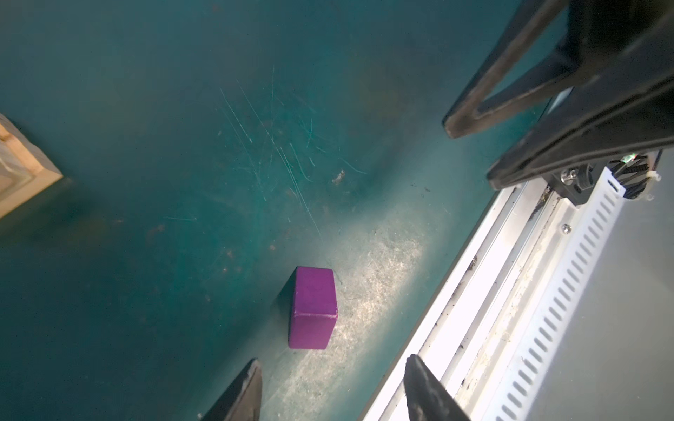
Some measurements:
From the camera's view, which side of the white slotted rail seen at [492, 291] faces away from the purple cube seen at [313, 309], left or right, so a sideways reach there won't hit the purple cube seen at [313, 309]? right
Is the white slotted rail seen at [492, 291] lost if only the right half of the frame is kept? no
